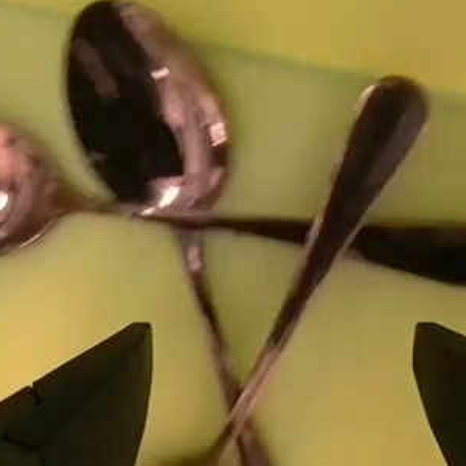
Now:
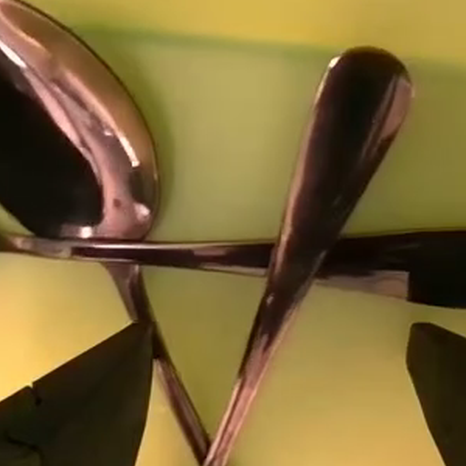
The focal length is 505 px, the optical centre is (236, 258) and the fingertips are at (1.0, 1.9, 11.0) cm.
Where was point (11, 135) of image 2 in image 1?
[121, 113]
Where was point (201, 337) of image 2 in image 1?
[244, 294]
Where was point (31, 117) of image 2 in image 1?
[141, 99]
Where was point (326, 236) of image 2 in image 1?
[350, 226]
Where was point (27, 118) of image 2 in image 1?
[137, 100]
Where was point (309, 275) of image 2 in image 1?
[334, 258]
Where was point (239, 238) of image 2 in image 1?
[286, 213]
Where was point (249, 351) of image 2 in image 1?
[280, 317]
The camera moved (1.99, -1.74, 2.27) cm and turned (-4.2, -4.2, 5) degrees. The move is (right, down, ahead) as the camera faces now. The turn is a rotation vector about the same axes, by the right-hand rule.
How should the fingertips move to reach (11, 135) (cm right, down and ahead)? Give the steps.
In image 1: (121, 113)
Lens distortion: small
With the camera's turn undone = (121, 113) rotated by (4.2, 4.2, -5) degrees = (143, 84)
Disparity in x = 143 - 11 = 132 px
Pixels from centre = 143 - 236 = -93 px
Depth = (focal length · move right - pixels from centre · move ahead) / disparity = (505 · 1.99 - (-93) · 2.27) / 132 = (1004.95 - (-211.11)) / 132 = 1216.06 / 132 = 9.2 cm
Right of the camera = (x - centre x) · depth / focal length = (11 - 236) · 9.2 / 505 = -4.1 cm
Down from the camera = (y - centre y) · depth / focal length = (135 - 258) · 9.2 / 505 = -2.2 cm
From the fingertips = (right, down, depth) - fingertips = (-4.1, -2.2, 9.2) - (1.0, 1.9, 11.0) = (-5.1, -4.1, -1.8) cm
Between the fingers? no
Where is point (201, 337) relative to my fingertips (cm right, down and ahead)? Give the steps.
In image 1: (244, 294)
Lens distortion: small
With the camera's turn undone = (244, 294) rotated by (4.2, 4.2, -5) degrees = (283, 255)
Disparity in x = 283 - 201 = 82 px
Pixels from centre = 283 - 236 = 47 px
Depth = (focal length · move right - pixels from centre · move ahead) / disparity = (505 · 1.99 - 47 · 2.27) / 82 = (1004.95 - 106.69) / 82 = 898.26 / 82 = 11.0 cm
Right of the camera = (x - centre x) · depth / focal length = (201 - 236) · 11.0 / 505 = -0.8 cm
Down from the camera = (y - centre y) · depth / focal length = (337 - 258) · 11.0 / 505 = 1.7 cm
From the fingertips = (right, down, depth) - fingertips = (-0.8, 1.7, 11.0) - (1.0, 1.9, 11.0) = (-1.8, -0.2, 0.0) cm
Between the fingers? yes
